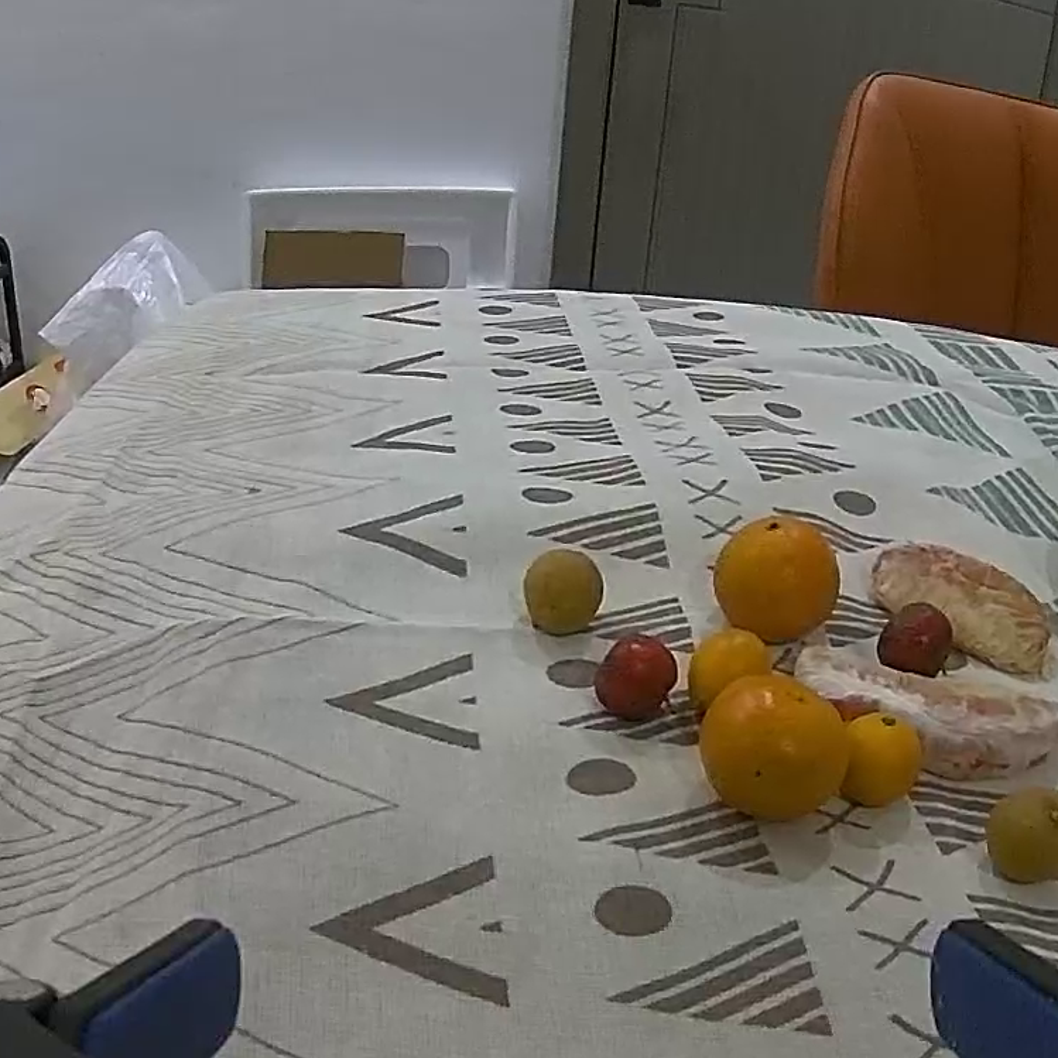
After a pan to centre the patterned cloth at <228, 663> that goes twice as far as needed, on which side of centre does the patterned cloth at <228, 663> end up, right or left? Right
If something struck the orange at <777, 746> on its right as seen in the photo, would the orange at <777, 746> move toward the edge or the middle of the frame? The middle
